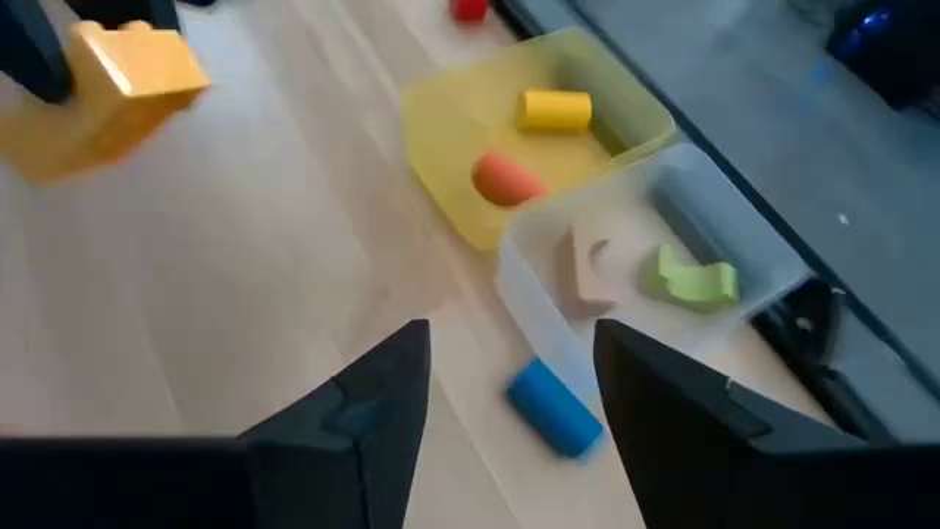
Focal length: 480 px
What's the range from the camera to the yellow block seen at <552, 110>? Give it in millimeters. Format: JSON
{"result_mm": 406}
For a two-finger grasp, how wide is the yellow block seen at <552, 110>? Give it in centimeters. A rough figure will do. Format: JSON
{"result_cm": 3}
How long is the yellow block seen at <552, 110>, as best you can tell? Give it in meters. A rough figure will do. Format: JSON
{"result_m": 0.06}
